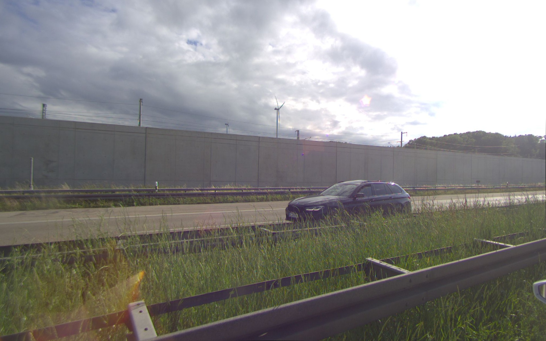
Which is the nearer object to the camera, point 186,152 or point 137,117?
point 186,152

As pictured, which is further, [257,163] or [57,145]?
[257,163]

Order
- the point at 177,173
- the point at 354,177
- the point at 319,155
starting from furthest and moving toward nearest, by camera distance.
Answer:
the point at 354,177
the point at 319,155
the point at 177,173

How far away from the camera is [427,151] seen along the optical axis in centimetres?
4136

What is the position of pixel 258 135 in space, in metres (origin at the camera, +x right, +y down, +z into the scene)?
(-1.62, -3.46, 27.21)

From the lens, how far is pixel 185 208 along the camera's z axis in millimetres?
13495

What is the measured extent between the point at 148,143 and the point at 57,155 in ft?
19.3

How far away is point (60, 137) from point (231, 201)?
1281 cm

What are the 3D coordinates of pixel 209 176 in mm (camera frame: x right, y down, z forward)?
(-5783, 342, 24752)

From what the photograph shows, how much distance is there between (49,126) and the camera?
19.2 m

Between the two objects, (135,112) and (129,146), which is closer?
(129,146)

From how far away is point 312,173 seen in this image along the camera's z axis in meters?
30.5

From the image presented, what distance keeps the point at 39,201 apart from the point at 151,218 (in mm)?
8618

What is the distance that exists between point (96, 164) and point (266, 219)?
16.7 metres

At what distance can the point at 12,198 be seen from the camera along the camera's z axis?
13.6 m

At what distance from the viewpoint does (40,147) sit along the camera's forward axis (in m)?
18.9

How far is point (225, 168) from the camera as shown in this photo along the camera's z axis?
25514 millimetres

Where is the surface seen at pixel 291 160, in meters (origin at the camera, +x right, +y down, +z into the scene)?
(1.74, -1.16, 29.14)

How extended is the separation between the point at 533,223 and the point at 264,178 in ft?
78.0

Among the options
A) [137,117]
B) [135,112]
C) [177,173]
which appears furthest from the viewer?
[137,117]

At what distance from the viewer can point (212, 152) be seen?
81.5 ft

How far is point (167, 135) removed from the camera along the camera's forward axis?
2296cm

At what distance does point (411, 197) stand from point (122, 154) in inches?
839
